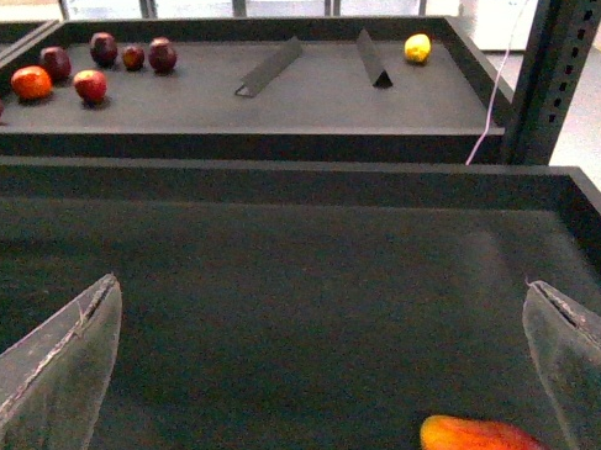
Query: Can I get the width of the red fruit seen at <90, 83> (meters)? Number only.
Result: 0.072
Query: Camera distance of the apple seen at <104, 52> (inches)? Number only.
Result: 54.5
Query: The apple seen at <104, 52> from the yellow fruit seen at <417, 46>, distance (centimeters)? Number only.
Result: 87.4
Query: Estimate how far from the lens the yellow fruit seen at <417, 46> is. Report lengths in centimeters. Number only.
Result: 133.8
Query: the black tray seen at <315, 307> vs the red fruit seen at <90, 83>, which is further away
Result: red fruit
